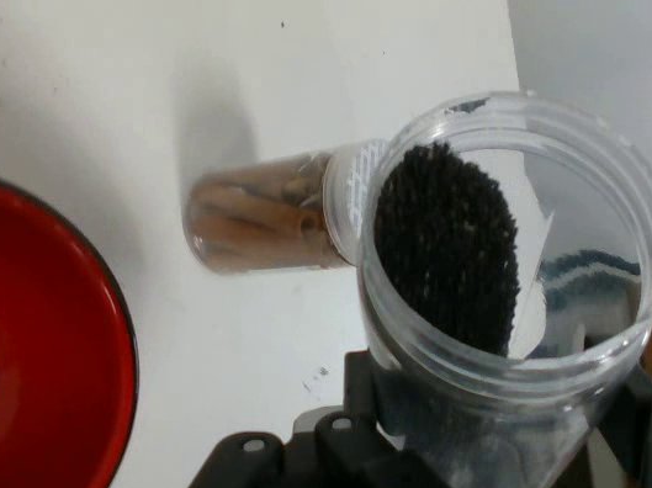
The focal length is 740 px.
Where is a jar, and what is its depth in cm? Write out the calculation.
Location: (284, 213)
Endpoints: (280, 159), (302, 266)
Apparent size = sqrt((302 - 280)^2 + (266 - 159)^2) = 109 px
Real size ≈ 5.8 cm
Distance = focal length * real size / apparent size = 740 * 5.8 / 109 = 39.4 cm
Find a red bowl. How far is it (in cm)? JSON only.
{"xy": [43, 291], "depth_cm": 31.2}
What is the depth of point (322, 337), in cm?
51.1
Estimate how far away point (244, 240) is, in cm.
39.7
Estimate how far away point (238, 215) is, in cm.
39.5
